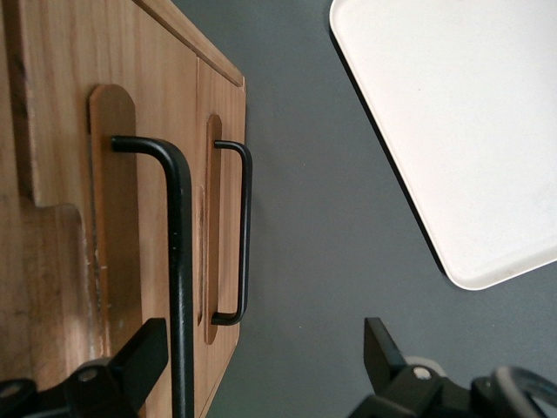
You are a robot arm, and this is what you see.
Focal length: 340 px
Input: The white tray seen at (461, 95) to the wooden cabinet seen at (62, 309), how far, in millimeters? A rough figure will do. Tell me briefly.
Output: My estimate is 415 mm.
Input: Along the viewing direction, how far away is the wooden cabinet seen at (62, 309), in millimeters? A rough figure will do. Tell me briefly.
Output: Maybe 126 mm.
